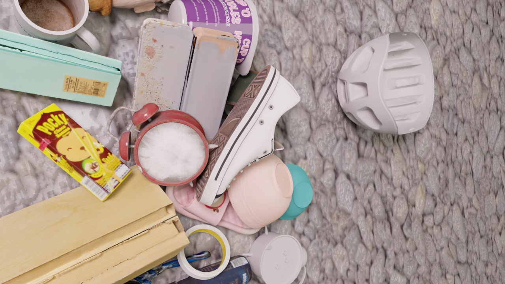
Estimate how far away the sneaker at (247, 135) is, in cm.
59.5
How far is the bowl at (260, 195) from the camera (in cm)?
66.8
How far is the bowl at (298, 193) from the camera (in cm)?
76.7
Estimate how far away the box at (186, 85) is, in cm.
57.8
